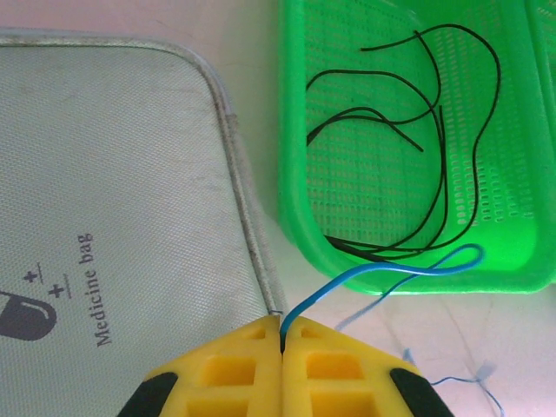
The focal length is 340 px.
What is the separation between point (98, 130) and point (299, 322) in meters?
0.141

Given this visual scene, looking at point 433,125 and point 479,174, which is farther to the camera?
point 433,125

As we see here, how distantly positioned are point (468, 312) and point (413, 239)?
4.04 inches

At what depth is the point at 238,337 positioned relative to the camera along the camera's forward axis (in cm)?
7.9

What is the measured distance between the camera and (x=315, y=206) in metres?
0.309

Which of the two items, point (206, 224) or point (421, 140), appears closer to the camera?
point (206, 224)

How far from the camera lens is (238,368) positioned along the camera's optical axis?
74 millimetres

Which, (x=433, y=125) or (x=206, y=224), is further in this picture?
(x=433, y=125)

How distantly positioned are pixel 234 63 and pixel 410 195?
0.218 metres

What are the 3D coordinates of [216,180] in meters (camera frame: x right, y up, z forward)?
(-0.034, 0.015, 0.189)

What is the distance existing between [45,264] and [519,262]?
0.335 metres

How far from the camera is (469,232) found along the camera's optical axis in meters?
0.345

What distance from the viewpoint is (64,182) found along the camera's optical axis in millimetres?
158

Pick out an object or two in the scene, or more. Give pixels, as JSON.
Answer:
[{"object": "blue cable", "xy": [375, 267]}]

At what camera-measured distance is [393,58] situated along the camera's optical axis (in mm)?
387

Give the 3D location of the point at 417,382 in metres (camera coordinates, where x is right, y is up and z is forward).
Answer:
(0.025, -0.031, 0.060)

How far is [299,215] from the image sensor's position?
194mm

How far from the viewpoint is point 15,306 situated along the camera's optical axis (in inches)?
5.66
